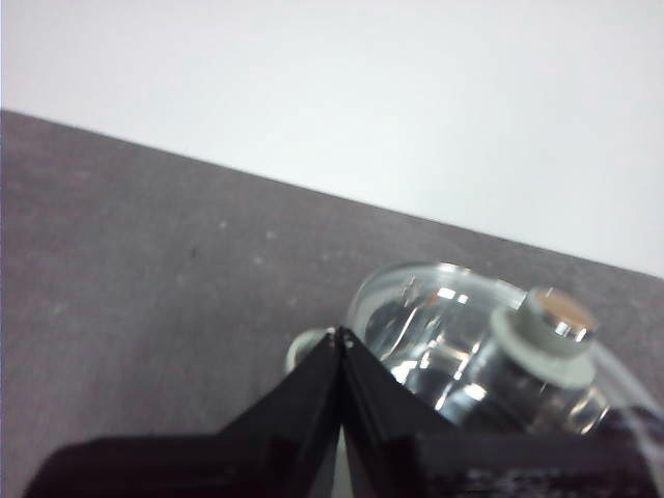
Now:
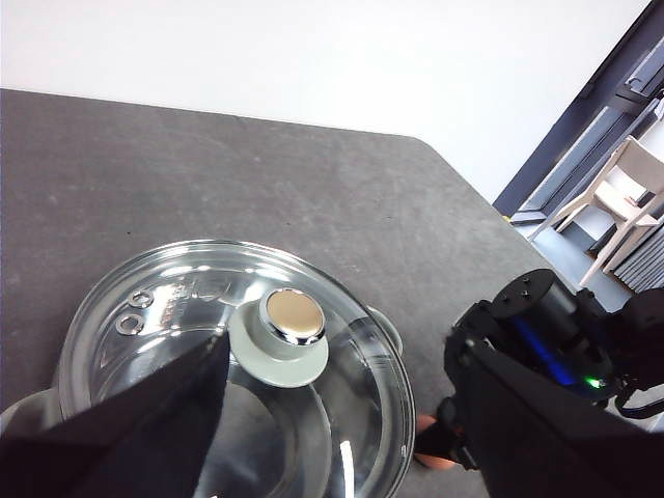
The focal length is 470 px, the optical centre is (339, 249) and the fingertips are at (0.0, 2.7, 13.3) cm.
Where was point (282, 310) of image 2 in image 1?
[550, 302]
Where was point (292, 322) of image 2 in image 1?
[562, 316]
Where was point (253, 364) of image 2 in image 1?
[517, 352]
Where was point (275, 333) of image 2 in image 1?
[543, 322]
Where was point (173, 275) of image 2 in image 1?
[438, 296]
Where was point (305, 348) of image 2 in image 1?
[575, 343]
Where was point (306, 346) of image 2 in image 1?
[574, 343]
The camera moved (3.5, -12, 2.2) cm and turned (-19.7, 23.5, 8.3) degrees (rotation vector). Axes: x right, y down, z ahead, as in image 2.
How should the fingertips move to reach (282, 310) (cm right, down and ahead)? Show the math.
Match in image 1: (550, 302)
Lens distortion: small
With the camera's turn undone = (550, 302) rotated by (19.7, -23.5, -8.3) degrees = (340, 123)
Parallax in y = 123 - 310 = -187 px
Pixels from centre = 123 - 249 = -126 px
Depth = (focal length · move down - pixels from centre · move ahead) / parallax = (470 · (-12) - (-126) · 2.2) / (-187) = (-5640 - (-277.2)) / (-187) = -5362.8 / (-187) = 28.7 cm
Right of the camera = (x - centre x) · depth / focal length = (282 - 339) · 28.7 / 470 = -3.5 cm
Down from the camera = (y - centre y) · depth / focal length = (310 - 249) · 28.7 / 470 = 3.7 cm
Offset = (right, down, depth) - fingertips = (-3.5, 3.7, 28.7) - (0.0, 2.7, 13.3) = (-3.5, 1.0, 15.4) cm
If I closed now, would that point be between the fingertips? no
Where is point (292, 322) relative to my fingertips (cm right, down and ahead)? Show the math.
Match in image 1: (562, 316)
Lens distortion: small
With the camera's turn undone = (562, 316) rotated by (19.7, -23.5, -8.3) degrees = (351, 135)
Parallax in y = 135 - 322 = -187 px
Pixels from centre = 135 - 249 = -114 px
Depth = (focal length · move down - pixels from centre · move ahead) / parallax = (470 · (-12) - (-114) · 2.2) / (-187) = (-5640 - (-250.8)) / (-187) = -5389.2 / (-187) = 28.8 cm
Right of the camera = (x - centre x) · depth / focal length = (292 - 339) · 28.8 / 470 = -2.9 cm
Down from the camera = (y - centre y) · depth / focal length = (322 - 249) · 28.8 / 470 = 4.5 cm
Offset = (right, down, depth) - fingertips = (-2.9, 4.5, 28.8) - (0.0, 2.7, 13.3) = (-2.9, 1.8, 15.5) cm
If I closed now, would that point be between the fingertips? no
